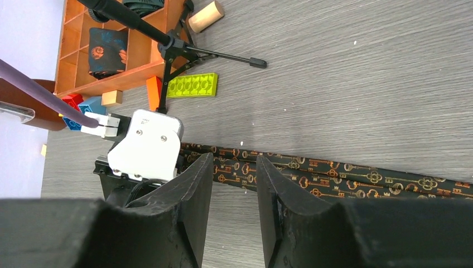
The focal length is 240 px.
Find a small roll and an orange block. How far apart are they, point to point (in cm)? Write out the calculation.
Small roll: pixel (209, 15), depth ≈ 35.0 cm
Orange block: pixel (153, 82), depth ≈ 39.5 cm
Gap across the image ≈ 13.1 cm
Depth gap = 39.5 - 35.0 = 4.5 cm
Straight-line distance = √(gap across the image² + depth gap²) = √(13.1² + 4.5²) = 13.9 cm
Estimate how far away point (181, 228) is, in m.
0.070
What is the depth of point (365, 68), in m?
0.249
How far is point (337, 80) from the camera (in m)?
0.263
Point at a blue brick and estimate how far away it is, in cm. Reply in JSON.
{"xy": [91, 105], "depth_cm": 46.4}
